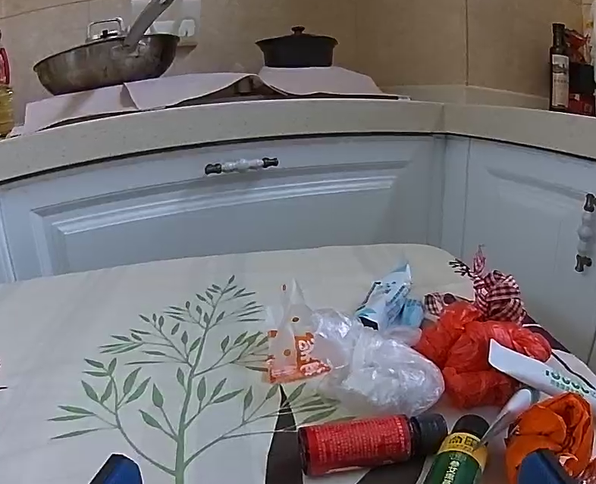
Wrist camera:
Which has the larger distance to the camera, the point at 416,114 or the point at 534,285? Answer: point at 416,114
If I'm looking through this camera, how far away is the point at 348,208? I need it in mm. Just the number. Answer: 850
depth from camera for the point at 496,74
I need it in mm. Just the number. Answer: 972
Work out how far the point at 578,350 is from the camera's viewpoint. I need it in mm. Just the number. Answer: 639
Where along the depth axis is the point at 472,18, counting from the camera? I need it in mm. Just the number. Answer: 915
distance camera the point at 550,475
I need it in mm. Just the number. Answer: 86
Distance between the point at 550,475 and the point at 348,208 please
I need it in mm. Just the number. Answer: 772
